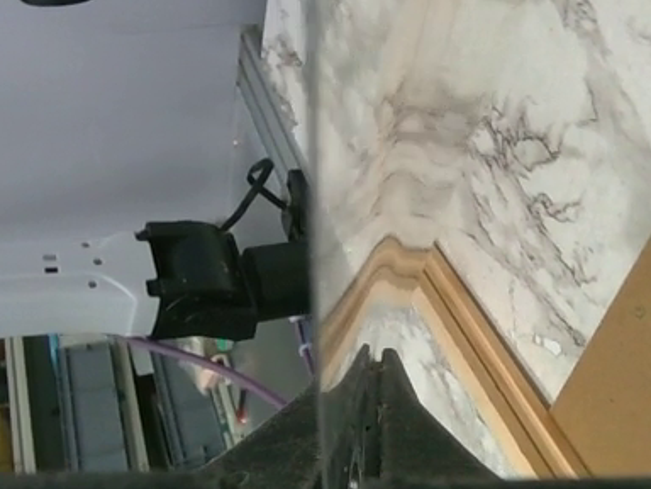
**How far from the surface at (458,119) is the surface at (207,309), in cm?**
24.7 centimeters

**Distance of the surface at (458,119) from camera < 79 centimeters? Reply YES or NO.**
YES

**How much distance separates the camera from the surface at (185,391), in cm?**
237.6 centimeters

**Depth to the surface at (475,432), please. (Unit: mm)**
373 millimeters

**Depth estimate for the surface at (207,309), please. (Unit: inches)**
19.7 inches

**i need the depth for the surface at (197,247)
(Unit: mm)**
513 millimeters

